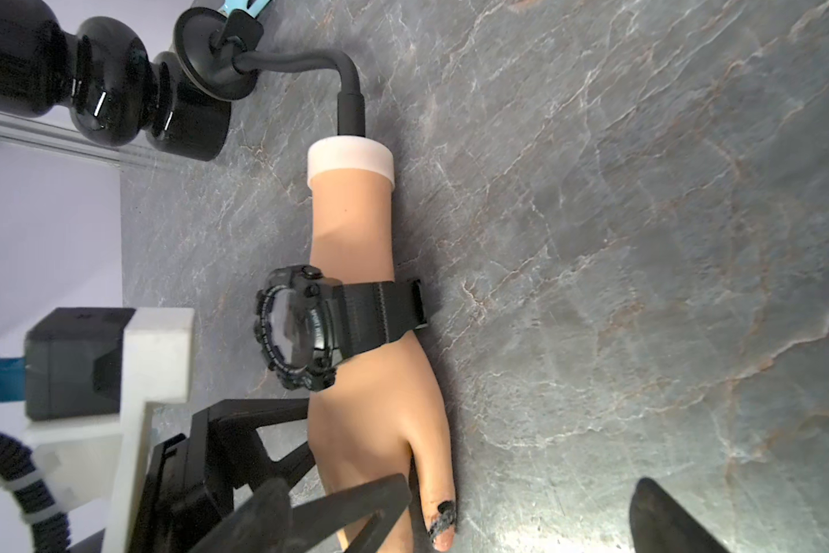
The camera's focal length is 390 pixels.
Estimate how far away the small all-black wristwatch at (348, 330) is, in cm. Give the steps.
Real size ~ 7.2 cm
Opposite edges: (255, 324), (404, 334)
Size in the image = sqrt((404 - 255)**2 + (334 - 324)**2) = 149 px
Depth = focal length * real size / size in the image = 390 * 7.2 / 149 = 18.8 cm
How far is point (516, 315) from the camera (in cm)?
18.8
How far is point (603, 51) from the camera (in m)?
0.167
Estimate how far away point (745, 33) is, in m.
0.137
